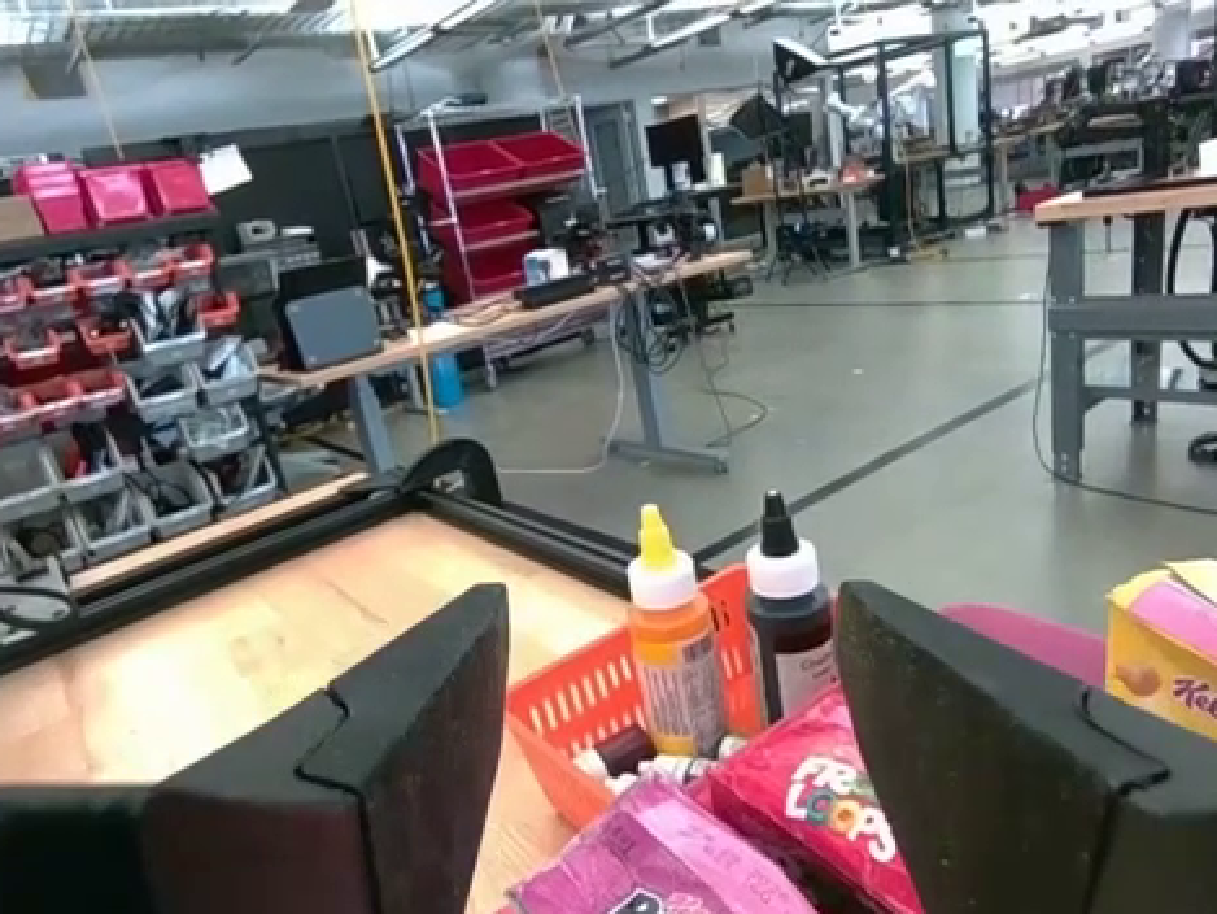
Based on this photo, what's the distance between the bottle located at <673, 627> and the orange tray located at <574, 702> in metres? A rough figure will do.
0.06m
The bottle located at <673, 627> — how wide is it in reality in metres? A rough figure will do.
0.03m
Figure out the length of the bottle located at <673, 627>. Measure in metres. A rough figure will do.
0.11m
What's the depth to the bottle located at <673, 627> in metres? A rough figure will do.
0.34m
